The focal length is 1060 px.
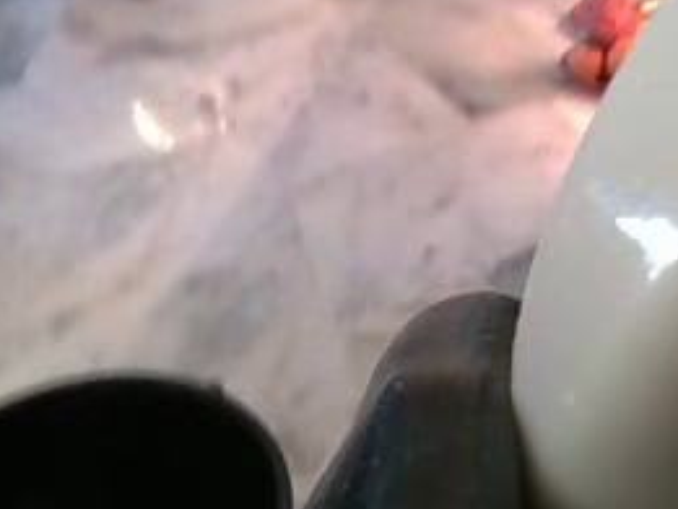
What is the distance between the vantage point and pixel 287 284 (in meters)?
1.320

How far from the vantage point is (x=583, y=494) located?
6.3cm

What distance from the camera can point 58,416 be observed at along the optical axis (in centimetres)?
82.0

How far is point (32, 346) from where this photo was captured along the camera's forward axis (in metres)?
1.279

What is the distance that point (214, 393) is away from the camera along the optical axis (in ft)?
2.581

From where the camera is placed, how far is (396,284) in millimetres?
1298

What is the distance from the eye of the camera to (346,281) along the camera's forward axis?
131.2cm

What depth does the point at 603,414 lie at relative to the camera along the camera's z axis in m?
0.060

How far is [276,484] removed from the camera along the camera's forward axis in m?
0.715

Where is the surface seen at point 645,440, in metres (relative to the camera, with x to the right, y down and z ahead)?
(0.018, 0.011, 0.059)
